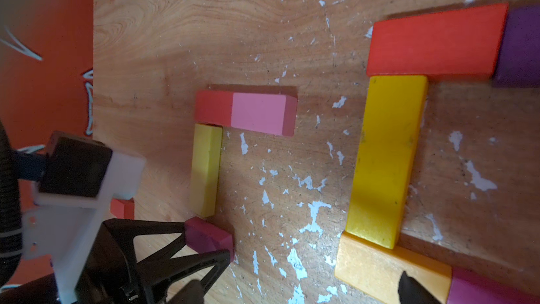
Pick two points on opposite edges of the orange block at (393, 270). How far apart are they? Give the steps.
Physical span: about 3.2 cm
Endpoints: (382, 302), (401, 247)
Span in the image = sqrt((401 - 382)^2 + (302 - 247)^2) = 58 px
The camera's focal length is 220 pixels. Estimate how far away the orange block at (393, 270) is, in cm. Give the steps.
Depth = focal length * physical span / span in the image = 220 * 3.2 / 58 = 12.1 cm
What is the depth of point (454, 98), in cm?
11.9
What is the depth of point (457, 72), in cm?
10.6
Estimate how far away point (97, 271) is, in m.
0.15
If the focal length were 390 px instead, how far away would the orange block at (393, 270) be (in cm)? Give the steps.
Depth = focal length * physical span / span in the image = 390 * 3.2 / 58 = 21.5 cm
